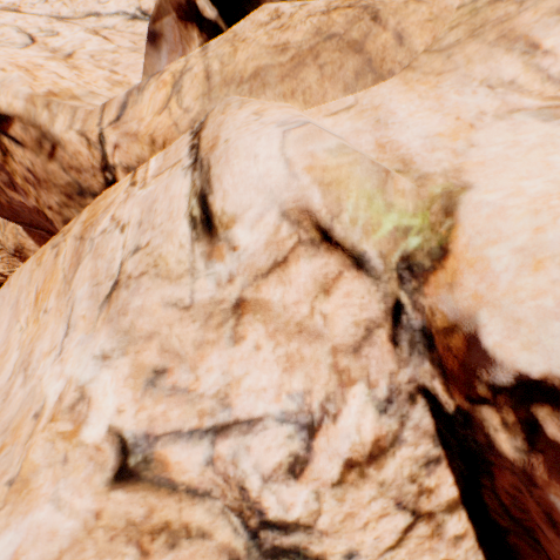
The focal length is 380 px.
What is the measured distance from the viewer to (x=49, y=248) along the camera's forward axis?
30.5 feet

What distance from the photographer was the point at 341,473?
488cm

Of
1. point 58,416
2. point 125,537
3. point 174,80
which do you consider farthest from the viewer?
point 174,80

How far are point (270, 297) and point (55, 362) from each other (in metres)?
3.86

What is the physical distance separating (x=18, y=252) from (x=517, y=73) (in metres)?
25.8

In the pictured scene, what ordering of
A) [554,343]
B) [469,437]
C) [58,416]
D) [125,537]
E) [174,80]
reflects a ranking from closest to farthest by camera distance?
[554,343] → [469,437] → [125,537] → [58,416] → [174,80]

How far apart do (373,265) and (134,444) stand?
158 inches

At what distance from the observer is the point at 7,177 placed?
38.1 ft

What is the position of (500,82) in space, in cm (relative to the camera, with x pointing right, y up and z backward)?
(335, 295, -578)

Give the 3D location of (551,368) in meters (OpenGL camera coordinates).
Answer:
(2.75, -0.90, -3.54)

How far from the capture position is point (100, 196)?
9.68m

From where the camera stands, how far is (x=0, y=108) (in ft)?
32.5

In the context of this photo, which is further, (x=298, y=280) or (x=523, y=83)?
(x=523, y=83)

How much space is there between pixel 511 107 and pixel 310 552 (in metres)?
6.99

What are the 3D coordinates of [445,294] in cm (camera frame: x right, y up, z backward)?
(208, -19, -456)

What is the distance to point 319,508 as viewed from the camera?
195 inches

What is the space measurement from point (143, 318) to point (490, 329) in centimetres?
459

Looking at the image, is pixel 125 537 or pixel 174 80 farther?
pixel 174 80

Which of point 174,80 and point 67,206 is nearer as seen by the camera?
point 174,80

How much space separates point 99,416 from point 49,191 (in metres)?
7.87

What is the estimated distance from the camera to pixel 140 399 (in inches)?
207

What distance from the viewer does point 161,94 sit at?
8.66 meters

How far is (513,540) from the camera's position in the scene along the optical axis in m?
4.45
